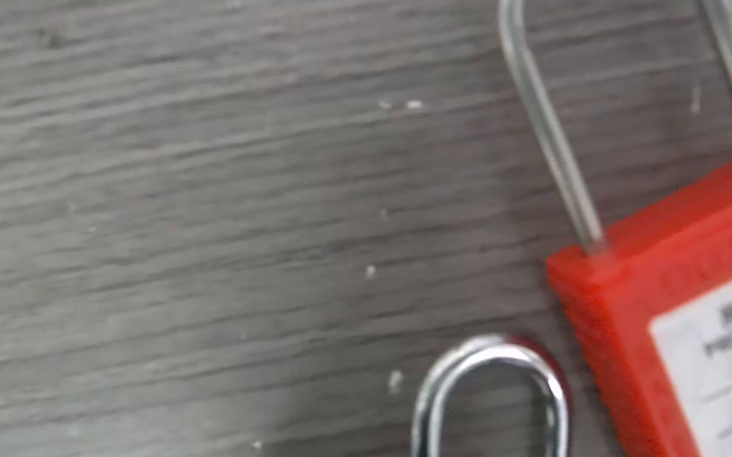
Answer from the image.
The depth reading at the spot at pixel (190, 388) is 0.095 m.
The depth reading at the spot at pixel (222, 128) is 0.092 m.
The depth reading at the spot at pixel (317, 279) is 0.094 m.
